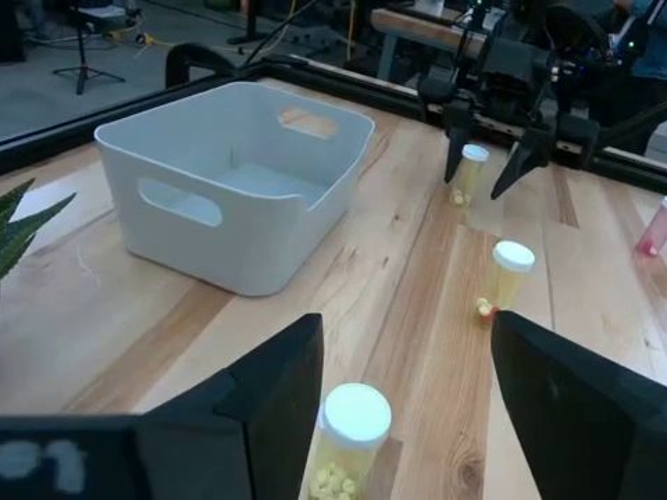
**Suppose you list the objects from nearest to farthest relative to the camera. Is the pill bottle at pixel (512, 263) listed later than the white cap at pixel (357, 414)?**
yes

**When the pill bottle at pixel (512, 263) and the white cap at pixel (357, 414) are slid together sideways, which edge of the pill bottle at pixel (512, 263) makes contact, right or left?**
left

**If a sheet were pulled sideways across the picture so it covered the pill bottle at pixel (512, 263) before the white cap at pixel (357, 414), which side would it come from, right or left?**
right

